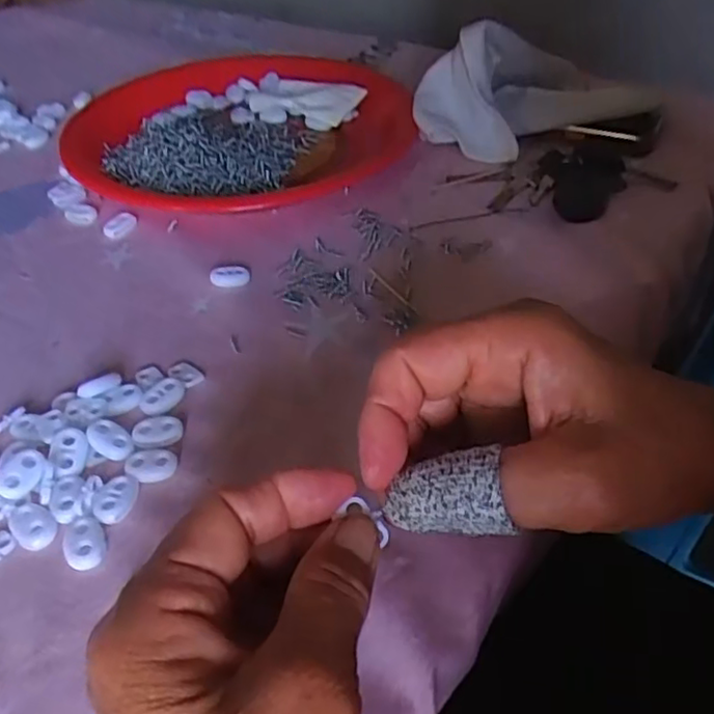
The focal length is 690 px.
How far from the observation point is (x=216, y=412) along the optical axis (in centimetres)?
32.3

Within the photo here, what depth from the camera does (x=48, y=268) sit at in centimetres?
41.5

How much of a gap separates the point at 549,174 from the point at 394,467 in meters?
0.325

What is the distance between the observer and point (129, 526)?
0.912ft

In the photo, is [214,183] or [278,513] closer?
[278,513]

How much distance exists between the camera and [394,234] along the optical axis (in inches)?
16.87

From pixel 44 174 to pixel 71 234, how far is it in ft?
0.290

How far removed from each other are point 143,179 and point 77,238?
61 millimetres

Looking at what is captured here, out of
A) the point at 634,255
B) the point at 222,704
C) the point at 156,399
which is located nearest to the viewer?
the point at 222,704

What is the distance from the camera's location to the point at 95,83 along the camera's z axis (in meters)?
0.684

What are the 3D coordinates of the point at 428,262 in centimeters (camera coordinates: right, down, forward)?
(4.2, -5.6, 40.8)

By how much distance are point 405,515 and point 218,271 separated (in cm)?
22.4

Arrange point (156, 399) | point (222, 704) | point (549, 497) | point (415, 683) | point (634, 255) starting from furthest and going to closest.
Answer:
point (634, 255), point (156, 399), point (415, 683), point (549, 497), point (222, 704)

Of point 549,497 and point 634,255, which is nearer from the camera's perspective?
point 549,497

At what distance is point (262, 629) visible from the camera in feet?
0.689

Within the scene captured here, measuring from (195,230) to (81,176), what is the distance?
0.089 meters

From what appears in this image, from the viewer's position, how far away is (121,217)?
17.38 inches

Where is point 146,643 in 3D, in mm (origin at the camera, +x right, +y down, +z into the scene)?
(-50, 68, 163)

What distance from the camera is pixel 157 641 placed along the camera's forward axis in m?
0.164

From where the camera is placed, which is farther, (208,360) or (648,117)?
(648,117)

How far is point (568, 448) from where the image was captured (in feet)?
0.655

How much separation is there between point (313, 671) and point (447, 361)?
0.327ft

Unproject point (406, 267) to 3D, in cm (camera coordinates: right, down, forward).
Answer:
(2.9, -5.2, 40.1)
